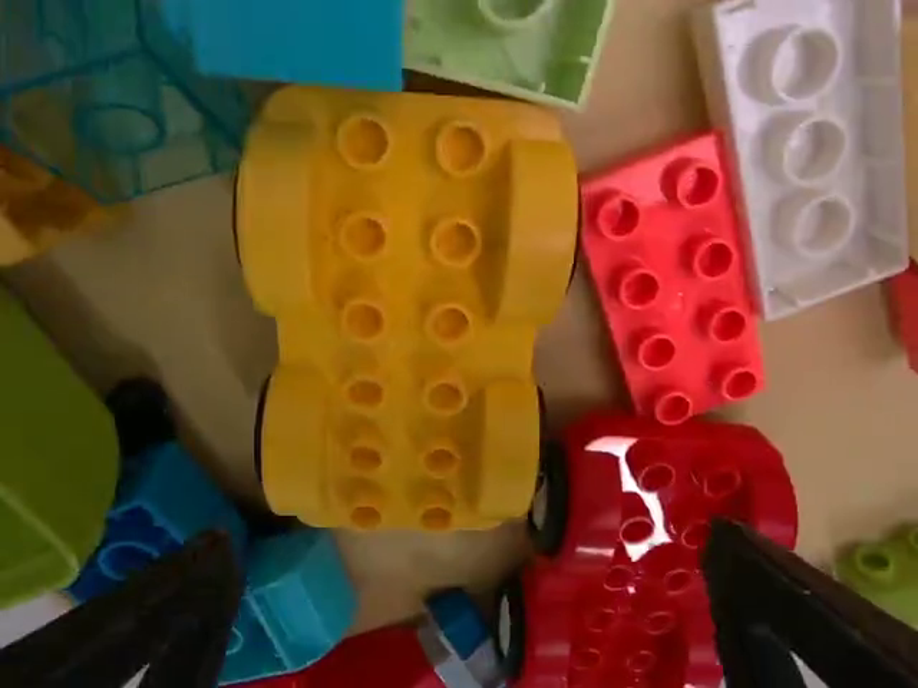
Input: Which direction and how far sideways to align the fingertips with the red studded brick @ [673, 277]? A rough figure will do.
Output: The lateral move that lines the hand up with the red studded brick @ [673, 277] is 44 millimeters right.
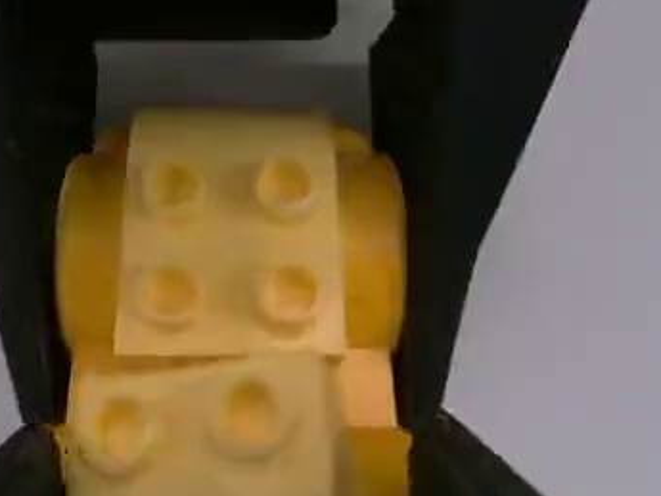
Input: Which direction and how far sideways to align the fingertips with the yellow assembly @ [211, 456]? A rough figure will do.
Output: The lateral move that lines the hand up with the yellow assembly is 3 millimeters left.
